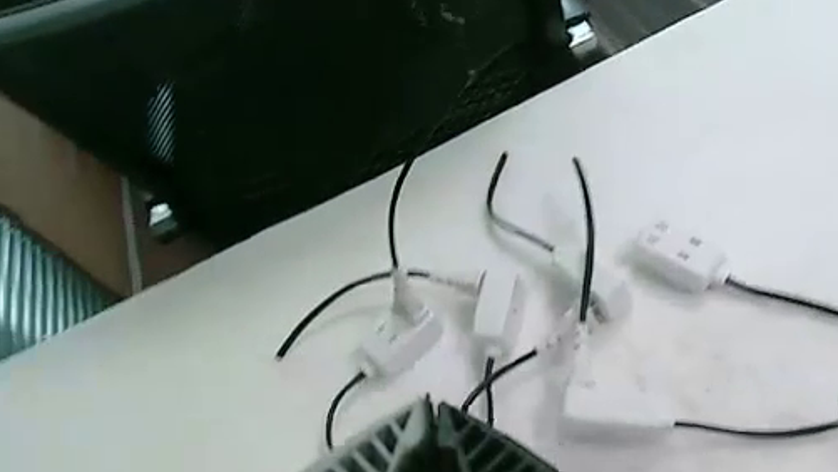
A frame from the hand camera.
**Let's figure out how wide the socket is. Use inches.**
About 1.3 inches

**Roughly how long would you say the socket is in inches?**
About 2.2 inches

**Depth-wise, the socket or the dark chair: which comes first?**
The socket

